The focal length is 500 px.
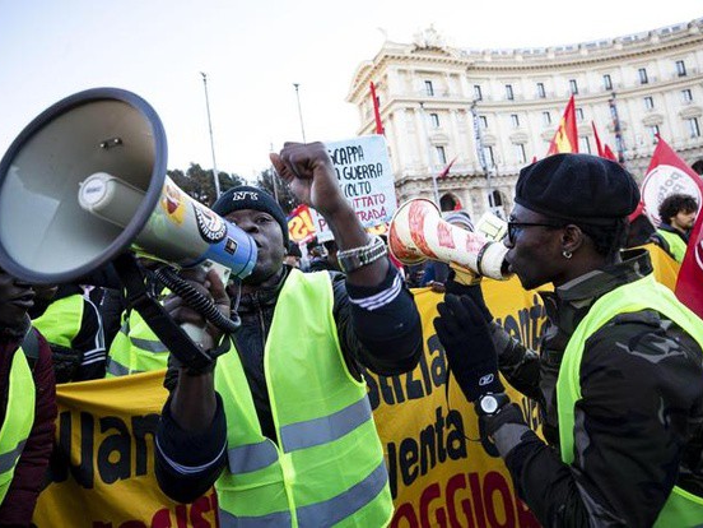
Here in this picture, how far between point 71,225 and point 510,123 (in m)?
62.1

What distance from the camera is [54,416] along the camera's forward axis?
2218 mm

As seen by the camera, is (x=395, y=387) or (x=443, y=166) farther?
(x=443, y=166)

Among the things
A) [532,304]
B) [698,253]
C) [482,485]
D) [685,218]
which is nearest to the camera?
[698,253]

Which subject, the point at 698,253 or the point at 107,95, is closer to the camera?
the point at 107,95

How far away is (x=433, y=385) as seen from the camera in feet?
10.9

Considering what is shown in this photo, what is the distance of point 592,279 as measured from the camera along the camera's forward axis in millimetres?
1710

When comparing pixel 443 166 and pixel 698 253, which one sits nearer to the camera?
pixel 698 253

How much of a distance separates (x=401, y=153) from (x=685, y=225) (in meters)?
47.6

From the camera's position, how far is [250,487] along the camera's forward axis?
179 cm

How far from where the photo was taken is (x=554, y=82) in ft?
197

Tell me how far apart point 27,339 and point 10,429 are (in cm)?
41

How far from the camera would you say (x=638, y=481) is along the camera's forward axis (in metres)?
1.30

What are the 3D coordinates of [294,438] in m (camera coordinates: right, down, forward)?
(-0.21, 0.63, 1.81)

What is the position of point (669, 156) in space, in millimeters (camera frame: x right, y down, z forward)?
(4298, -1458, 6944)

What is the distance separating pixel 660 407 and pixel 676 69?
72.9 meters

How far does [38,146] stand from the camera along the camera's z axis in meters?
1.28

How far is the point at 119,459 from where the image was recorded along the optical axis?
258 cm

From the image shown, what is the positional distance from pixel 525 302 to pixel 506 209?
51759 mm

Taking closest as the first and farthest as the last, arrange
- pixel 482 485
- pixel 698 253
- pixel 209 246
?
pixel 209 246, pixel 698 253, pixel 482 485

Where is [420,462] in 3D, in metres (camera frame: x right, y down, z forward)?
(0.43, 1.23, 3.14)

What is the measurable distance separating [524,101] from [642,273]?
6296 cm

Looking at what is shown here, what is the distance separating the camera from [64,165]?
4.39ft
